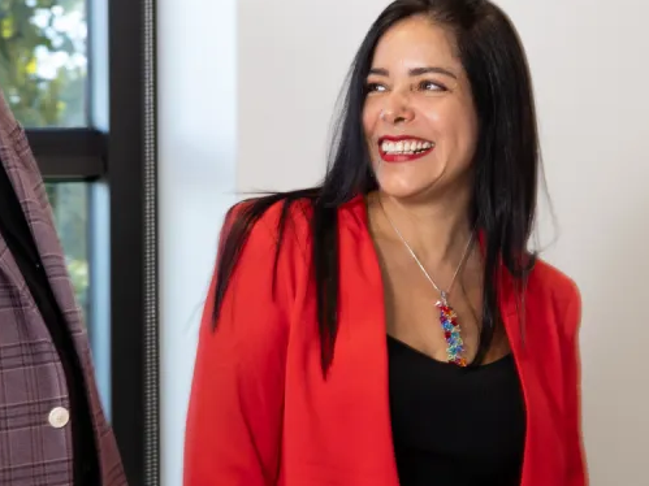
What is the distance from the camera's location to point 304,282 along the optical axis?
2.22m

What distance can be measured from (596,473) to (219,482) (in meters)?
0.90

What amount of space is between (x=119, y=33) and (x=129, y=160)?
191mm

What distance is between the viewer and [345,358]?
2193 mm

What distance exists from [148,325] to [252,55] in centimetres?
54

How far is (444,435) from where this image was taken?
2.22 meters

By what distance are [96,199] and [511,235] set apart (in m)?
0.92

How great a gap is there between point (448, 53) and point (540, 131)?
1.68 ft

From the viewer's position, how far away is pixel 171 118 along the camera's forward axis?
295 cm

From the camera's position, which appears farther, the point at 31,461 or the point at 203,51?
the point at 203,51

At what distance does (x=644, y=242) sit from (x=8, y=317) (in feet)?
4.36

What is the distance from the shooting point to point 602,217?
9.41 feet

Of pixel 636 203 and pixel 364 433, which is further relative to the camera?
pixel 636 203

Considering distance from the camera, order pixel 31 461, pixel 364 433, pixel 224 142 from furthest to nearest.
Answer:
pixel 224 142, pixel 364 433, pixel 31 461

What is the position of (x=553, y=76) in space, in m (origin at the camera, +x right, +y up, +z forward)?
(0.33, 0.24, 2.83)

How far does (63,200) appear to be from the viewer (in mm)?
3095

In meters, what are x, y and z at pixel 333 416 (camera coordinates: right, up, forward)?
(0.01, -0.19, 2.18)

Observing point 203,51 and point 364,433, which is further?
point 203,51

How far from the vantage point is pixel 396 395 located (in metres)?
2.21

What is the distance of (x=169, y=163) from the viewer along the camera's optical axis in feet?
9.73

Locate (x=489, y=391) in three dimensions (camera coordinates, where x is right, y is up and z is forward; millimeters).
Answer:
(187, -168, 2251)

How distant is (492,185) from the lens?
237 cm

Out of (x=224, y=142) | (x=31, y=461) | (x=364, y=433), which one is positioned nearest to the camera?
(x=31, y=461)
